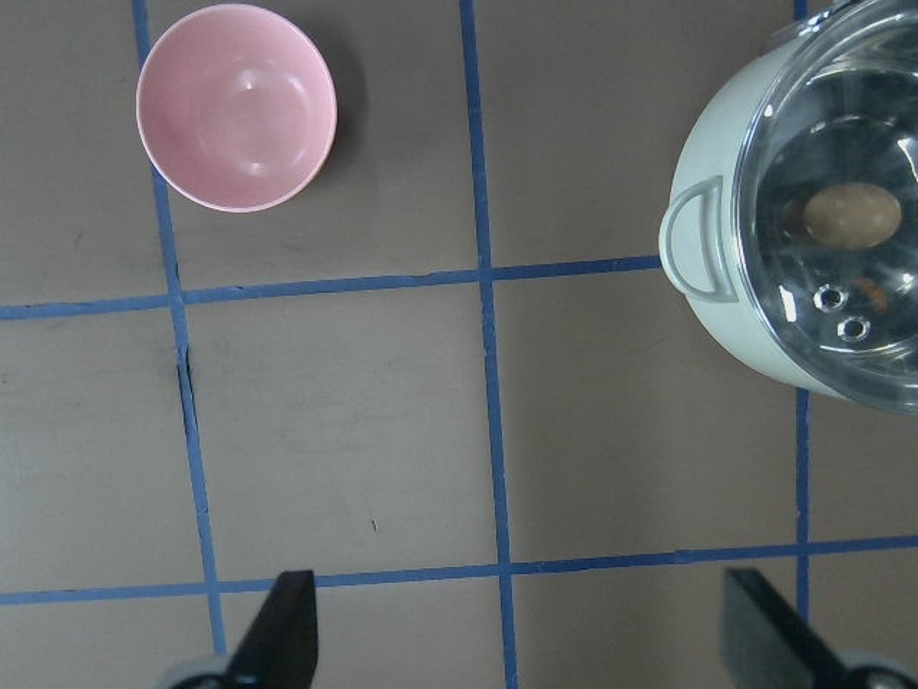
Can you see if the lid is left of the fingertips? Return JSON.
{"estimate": false}
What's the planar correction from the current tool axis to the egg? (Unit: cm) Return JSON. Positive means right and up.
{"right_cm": 23.8, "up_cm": 11.4}
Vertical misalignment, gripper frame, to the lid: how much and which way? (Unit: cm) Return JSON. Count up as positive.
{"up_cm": 14.6}
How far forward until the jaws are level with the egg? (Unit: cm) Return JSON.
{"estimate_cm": 27.7}
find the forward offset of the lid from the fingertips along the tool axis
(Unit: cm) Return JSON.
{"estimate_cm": 31.0}
